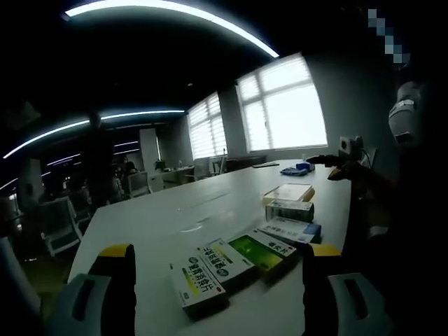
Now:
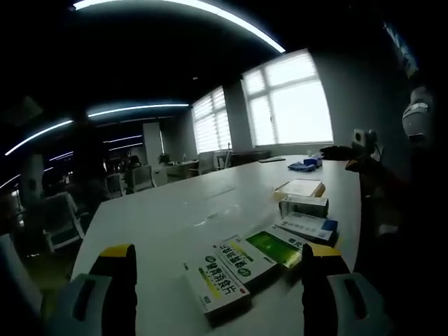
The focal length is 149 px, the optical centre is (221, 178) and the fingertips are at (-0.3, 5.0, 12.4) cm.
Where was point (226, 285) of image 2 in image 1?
[205, 284]
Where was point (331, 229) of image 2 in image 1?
[313, 233]
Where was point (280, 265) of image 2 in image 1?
[257, 267]
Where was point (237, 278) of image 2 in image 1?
[215, 278]
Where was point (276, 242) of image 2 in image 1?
[256, 245]
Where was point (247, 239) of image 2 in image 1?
[229, 242]
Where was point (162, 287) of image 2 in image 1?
[150, 285]
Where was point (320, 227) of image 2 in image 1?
[301, 231]
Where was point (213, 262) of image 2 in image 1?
[195, 263]
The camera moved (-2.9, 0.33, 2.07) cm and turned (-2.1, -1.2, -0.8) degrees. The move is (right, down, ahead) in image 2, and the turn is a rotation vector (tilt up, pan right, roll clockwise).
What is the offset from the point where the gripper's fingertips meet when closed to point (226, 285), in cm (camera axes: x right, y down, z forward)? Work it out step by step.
In image 1: (205, 284)
Lens distortion: too large to triangulate
Depth ≈ 15.9 cm
Right of the camera ≈ 0.6 cm
Down from the camera ≈ 14.3 cm
Offset = (right, down, depth) − fingertips = (0.6, 14.3, 15.9) − (-0.3, 5.0, 12.4) = (0.9, 9.3, 3.5) cm
If I closed now, would that point be between the fingertips? no
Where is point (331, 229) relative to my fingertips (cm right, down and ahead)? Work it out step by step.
In image 1: (313, 233)
Lens distortion: too large to triangulate
Depth ≈ 21.9 cm
Right of the camera ≈ 21.5 cm
Down from the camera ≈ 10.1 cm
Offset = (right, down, depth) − fingertips = (21.5, 10.1, 21.9) − (-0.3, 5.0, 12.4) = (21.8, 5.1, 9.5) cm
If I closed now, would that point be between the fingertips? no
